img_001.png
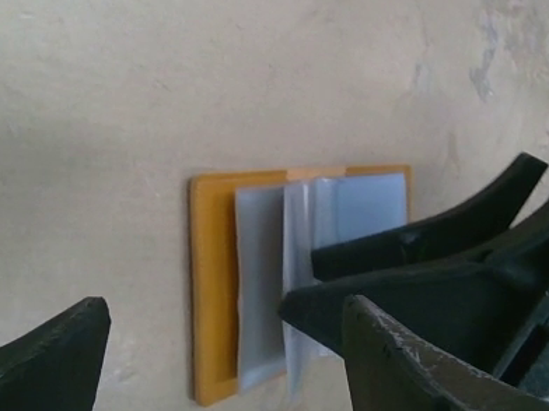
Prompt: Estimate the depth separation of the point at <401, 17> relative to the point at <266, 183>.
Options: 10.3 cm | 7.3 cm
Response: 7.3 cm

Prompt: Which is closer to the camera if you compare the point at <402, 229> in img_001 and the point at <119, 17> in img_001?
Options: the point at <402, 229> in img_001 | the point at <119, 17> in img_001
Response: the point at <119, 17> in img_001

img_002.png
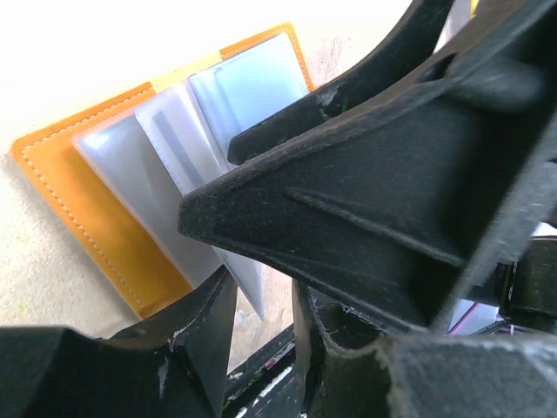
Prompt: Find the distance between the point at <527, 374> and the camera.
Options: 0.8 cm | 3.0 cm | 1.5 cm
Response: 3.0 cm

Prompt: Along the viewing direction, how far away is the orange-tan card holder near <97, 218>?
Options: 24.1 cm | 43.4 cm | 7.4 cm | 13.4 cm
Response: 13.4 cm

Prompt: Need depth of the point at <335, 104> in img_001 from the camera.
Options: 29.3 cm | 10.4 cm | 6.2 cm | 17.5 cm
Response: 29.3 cm

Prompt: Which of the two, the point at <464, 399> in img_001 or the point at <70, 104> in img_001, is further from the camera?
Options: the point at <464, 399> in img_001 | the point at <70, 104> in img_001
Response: the point at <70, 104> in img_001

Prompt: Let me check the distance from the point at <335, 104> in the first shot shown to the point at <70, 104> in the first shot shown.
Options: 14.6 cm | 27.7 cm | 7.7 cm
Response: 14.6 cm

